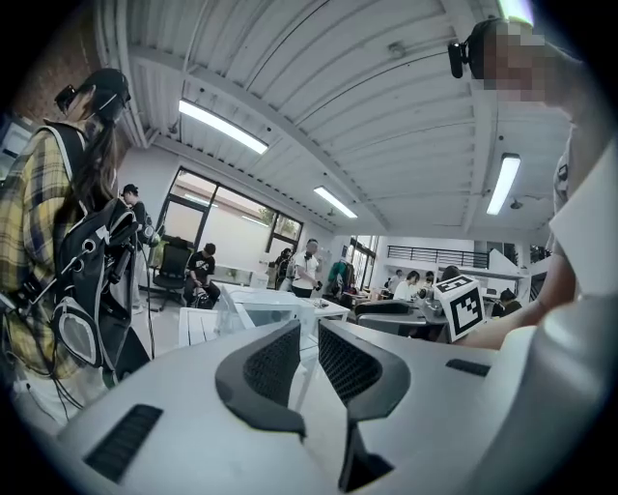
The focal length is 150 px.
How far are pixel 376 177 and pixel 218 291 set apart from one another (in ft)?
10.919

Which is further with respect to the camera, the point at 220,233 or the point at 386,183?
the point at 220,233

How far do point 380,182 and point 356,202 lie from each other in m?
0.764

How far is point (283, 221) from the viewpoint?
4255 millimetres

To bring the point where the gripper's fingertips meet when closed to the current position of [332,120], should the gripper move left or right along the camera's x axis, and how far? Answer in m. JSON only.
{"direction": "right", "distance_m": 0.267}

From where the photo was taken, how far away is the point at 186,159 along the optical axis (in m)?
2.241

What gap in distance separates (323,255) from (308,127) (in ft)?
12.647

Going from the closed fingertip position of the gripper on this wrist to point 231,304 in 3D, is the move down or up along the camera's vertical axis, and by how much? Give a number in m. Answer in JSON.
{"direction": "down", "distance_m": 0.180}

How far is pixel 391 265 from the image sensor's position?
540.2cm

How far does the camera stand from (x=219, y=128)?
126.9 cm

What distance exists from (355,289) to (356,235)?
1916 mm

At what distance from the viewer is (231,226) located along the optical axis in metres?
3.318

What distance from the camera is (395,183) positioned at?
2.159 m

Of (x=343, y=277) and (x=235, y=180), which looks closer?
(x=235, y=180)

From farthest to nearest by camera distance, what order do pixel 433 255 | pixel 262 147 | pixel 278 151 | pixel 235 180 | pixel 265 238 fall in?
pixel 433 255 > pixel 265 238 > pixel 235 180 > pixel 278 151 > pixel 262 147

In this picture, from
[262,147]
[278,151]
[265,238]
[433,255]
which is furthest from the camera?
[433,255]

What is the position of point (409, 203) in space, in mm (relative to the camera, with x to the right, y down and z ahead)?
(2054, -942, 2566)

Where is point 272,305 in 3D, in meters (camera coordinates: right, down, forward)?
(-0.178, 0.276, 0.674)

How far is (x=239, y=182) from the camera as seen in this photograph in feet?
10.083

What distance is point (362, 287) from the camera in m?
5.473

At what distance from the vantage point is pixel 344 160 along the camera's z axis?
6.574ft

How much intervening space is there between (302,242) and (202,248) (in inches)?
108.75

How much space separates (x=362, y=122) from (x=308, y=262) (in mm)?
2098

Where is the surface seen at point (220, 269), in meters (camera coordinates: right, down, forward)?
(-2.170, 0.484, 3.236)

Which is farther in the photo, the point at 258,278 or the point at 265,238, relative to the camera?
the point at 265,238

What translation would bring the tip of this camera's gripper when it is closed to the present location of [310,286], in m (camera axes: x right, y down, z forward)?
(0.010, 0.575, 2.307)

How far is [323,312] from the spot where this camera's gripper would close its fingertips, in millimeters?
1875
